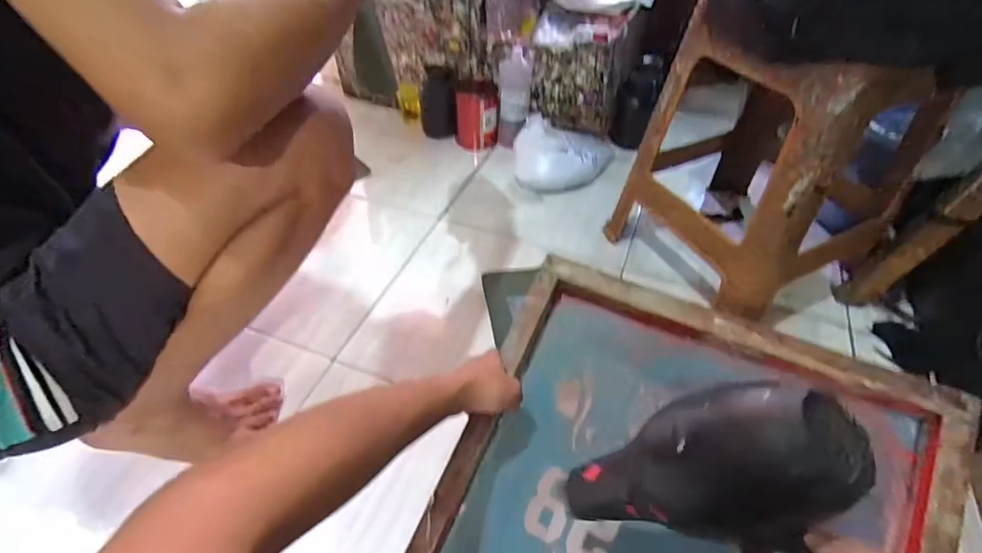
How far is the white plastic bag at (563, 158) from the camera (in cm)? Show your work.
Edge pixels: (514, 138), (602, 173)
Physical size ≈ 22.5 cm
Size in the image = √((602 - 514)² + (173 - 138)²) = 95 px
Focal length ≈ 490 px
Depth = focal length × physical size / size in the image = 490 × 22.5 / 95 = 116.1 cm
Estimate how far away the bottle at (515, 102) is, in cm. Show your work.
Edge pixels: (512, 46), (511, 146)
Physical size ≈ 24.5 cm
Size in the image = √((512 - 511)² + (146 - 46)²) = 100 px
Depth = focal length × physical size / size in the image = 490 × 24.5 / 100 = 120.0 cm
